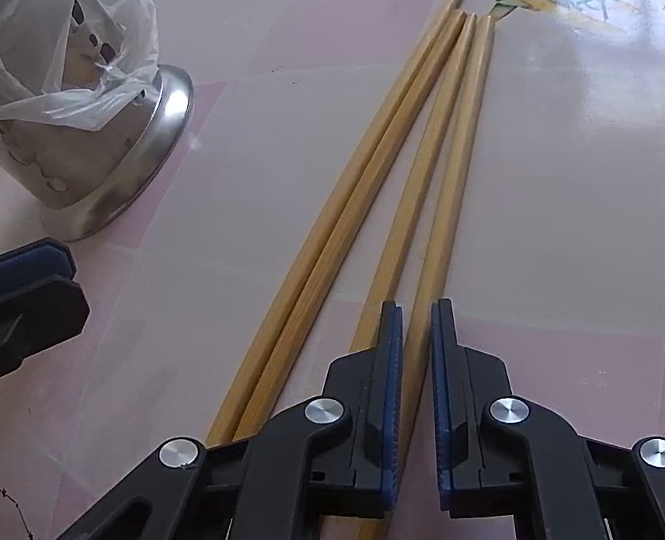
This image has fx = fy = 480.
Operator: Give me the range from the camera to the steel utensil holder at (100,166). (in cm) Roughly is fine. Leave out the unit.
Robot: 21
Operator: Less than 10 centimeters from the camera: is that where the spot at (159,367) is? True or false?
Robot: False
Operator: Please compute the straight-line distance between the steel utensil holder at (100,166) and the spot at (567,177). (in cm) Roughly is fine. Leave out the unit.
Robot: 20
